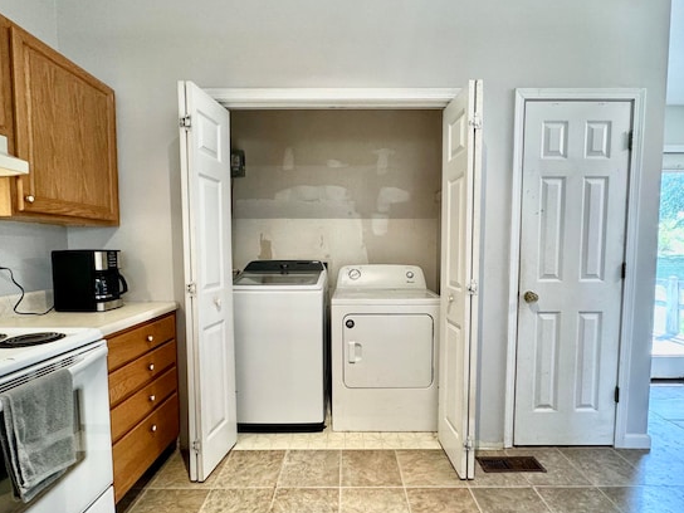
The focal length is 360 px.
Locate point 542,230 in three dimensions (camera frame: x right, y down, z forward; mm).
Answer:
(1208, -151, 2142)

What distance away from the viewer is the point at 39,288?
1.99m

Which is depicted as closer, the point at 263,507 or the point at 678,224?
the point at 263,507

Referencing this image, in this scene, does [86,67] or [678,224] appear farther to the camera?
[678,224]

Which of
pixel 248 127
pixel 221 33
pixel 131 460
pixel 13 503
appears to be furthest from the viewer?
pixel 248 127

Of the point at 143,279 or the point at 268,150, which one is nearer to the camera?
the point at 143,279

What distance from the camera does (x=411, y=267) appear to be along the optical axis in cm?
281

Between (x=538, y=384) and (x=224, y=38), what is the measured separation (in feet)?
9.18

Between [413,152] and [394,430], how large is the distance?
217 centimetres

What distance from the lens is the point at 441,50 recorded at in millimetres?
2121

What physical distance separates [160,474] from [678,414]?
11.9ft

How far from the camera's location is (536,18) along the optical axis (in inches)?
82.8

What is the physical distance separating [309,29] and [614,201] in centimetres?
205

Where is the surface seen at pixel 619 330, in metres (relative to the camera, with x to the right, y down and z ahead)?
(1.68, 0.45, 2.13)

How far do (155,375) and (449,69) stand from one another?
2.37 m

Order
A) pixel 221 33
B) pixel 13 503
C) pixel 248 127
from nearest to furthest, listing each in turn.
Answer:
1. pixel 13 503
2. pixel 221 33
3. pixel 248 127

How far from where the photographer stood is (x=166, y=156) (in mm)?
2166

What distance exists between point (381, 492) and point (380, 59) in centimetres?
237

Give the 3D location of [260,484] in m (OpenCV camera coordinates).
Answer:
(-0.43, 1.21, 1.85)

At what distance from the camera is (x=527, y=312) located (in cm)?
215

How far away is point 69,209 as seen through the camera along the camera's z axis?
1.79m

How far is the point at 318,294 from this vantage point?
2335 mm

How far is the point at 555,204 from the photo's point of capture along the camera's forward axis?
6.98 feet
